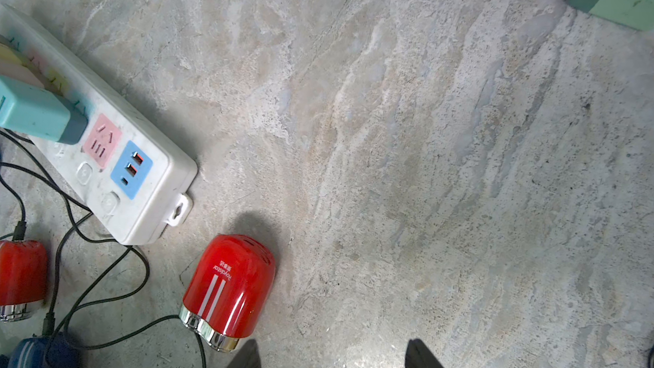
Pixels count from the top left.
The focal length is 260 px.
Q: If the red shaver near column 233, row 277 tows the white power strip behind it, which way is the pair heading in the image, left or right?
a. right
b. left
A: a
Q: Suppose the white power strip is pushed on its right side, camera view. Does it slide toward the red shaver?
a. no
b. yes
A: a
Q: If the photo is revealed on screen with a downward wipe, which of the red shaver or the white power strip shows up first?
a. the red shaver
b. the white power strip
A: b
